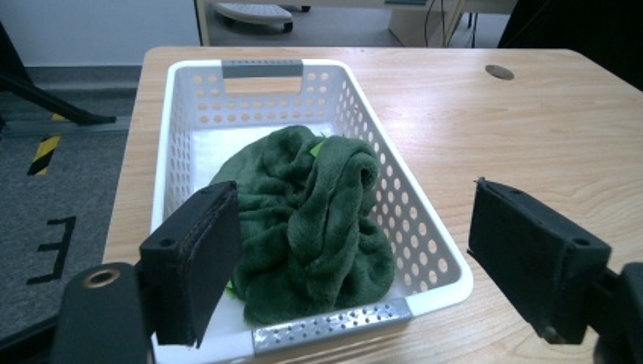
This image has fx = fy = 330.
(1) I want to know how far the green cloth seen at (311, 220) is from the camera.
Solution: 19.7 centimetres.
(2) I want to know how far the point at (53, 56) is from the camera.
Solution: 126.8 centimetres.
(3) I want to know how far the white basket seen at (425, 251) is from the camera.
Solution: 22.4 centimetres.
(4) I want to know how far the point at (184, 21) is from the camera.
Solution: 130.7 centimetres.
